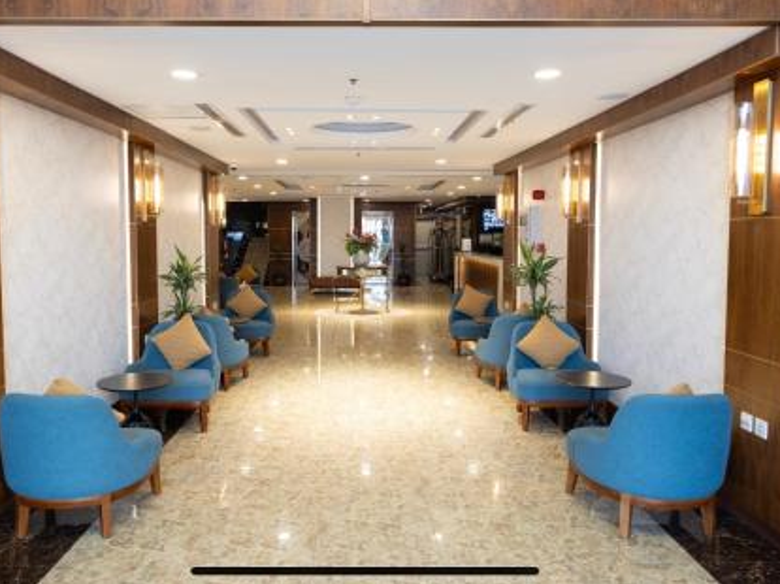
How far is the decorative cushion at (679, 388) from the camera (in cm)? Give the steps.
Edge pixels: (666, 391), (693, 391)
Real span: about 16.9 cm
Span in pixels = 693 - 666 = 27 px
Focal length: about 660 px
Depth = focal length * real span / span in pixels = 660 * 16.9 / 27 = 413.1 cm
